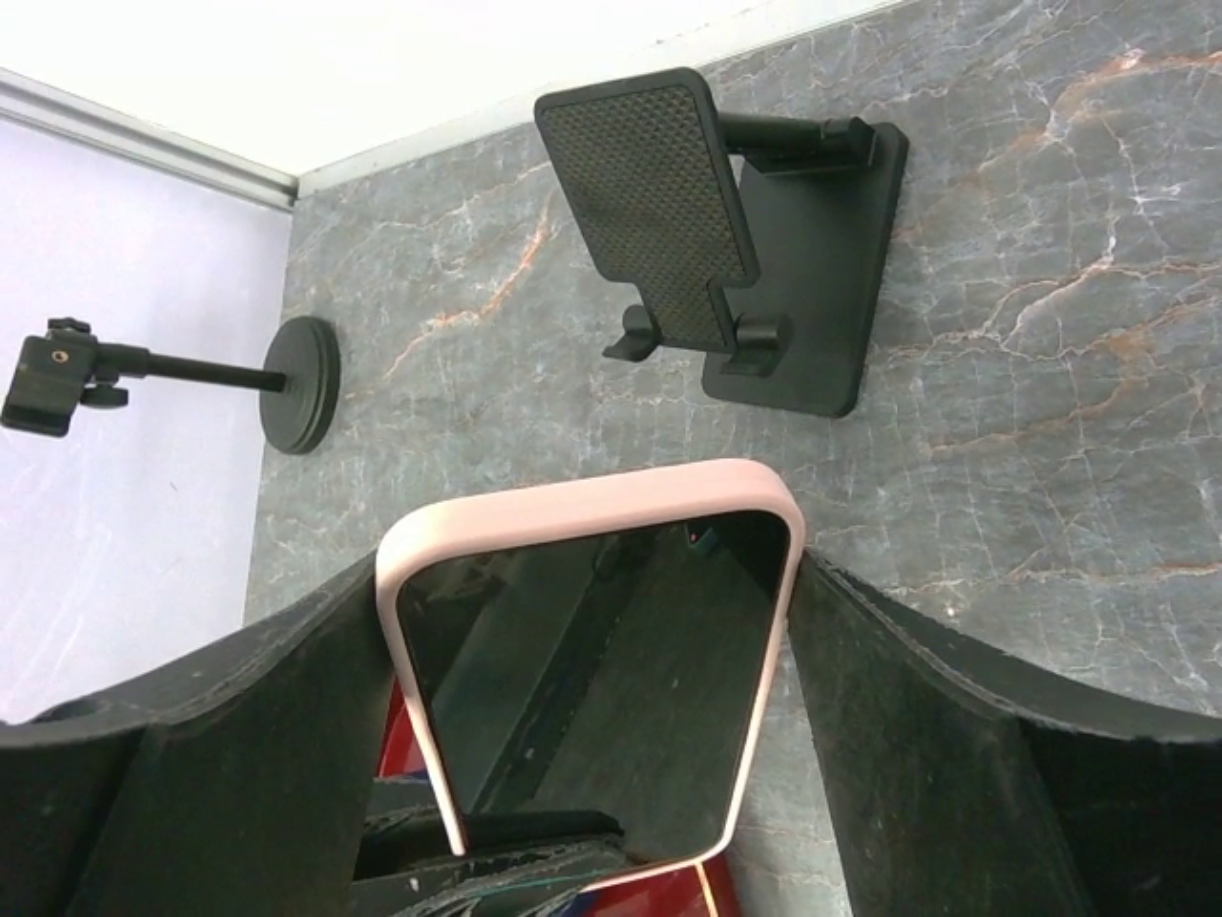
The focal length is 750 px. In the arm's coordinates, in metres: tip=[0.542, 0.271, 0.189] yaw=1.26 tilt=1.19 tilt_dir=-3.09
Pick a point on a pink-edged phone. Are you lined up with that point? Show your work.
Pink-edged phone: at (583, 629)
Where the gripper would land if it went straight down: (598, 564)
Offset right in the image ~ 0.003 m
Offset up in the image ~ -0.013 m
Image right, in the arm's axes = (cos(yaw), sin(yaw)) = (cos(1.26), sin(1.26)) = (0.306, 0.952)
Image up, in the arm's axes = (-sin(yaw), cos(yaw)) = (-0.952, 0.306)
Move = offset right * image right + offset up * image up = 0.003 * (0.306, 0.952) + (-0.013) * (-0.952, 0.306) = (0.013, -0.001) m
New position = tip + move = (0.542, 0.271) + (0.013, -0.001) = (0.555, 0.270) m
Distance to move = sqrt(0.013**2 + (-0.001)**2) = 0.013 m
Lined up (within 0.02 m)? 0.013 < 0.02, so yes
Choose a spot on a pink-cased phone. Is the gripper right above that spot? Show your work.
Pink-cased phone: at (566, 511)
Where the gripper would land if it went straight down: (598, 564)
Offset right in the image ~ 0.016 m, ignoring height (the point only appears left of the landing spot because of the viewpoint)
Offset up in the image ~ 0.007 m
Image right, in the arm's axes = (cos(yaw), sin(yaw)) = (cos(1.26), sin(1.26)) = (0.306, 0.952)
Image up, in the arm's axes = (-sin(yaw), cos(yaw)) = (-0.952, 0.306)
Move = offset right * image right + offset up * image up = 0.016 * (0.306, 0.952) + 0.007 * (-0.952, 0.306) = (-0.002, 0.017) m
New position = tip + move = (0.542, 0.271) + (-0.002, 0.017) = (0.540, 0.288) m
Distance to move = sqrt((-0.002)**2 + 0.017**2) = 0.017 m
Lined up (within 0.02 m)? 0.017 < 0.02, so yes
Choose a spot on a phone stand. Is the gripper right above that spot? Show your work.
Phone stand: at (757, 272)
Where the gripper would land if it went straight down: (598, 564)
Offset right in the image ~ -0.008 m, ignoring height (the point only appears right of the landing spot because of the viewpoint)
Offset up in the image ~ 0.092 m
Image right, in the arm's axes = (cos(yaw), sin(yaw)) = (cos(1.26), sin(1.26)) = (0.306, 0.952)
Image up, in the arm's axes = (-sin(yaw), cos(yaw)) = (-0.952, 0.306)
Move = offset right * image right + offset up * image up = -0.008 * (0.306, 0.952) + 0.092 * (-0.952, 0.306) = (-0.090, 0.021) m
New position = tip + move = (0.542, 0.271) + (-0.090, 0.021) = (0.452, 0.292) m
Distance to move = sqrt((-0.090)**2 + 0.021**2) = 0.092 m
Lined up (within 0.02 m)? 0.092 >= 0.02, so no
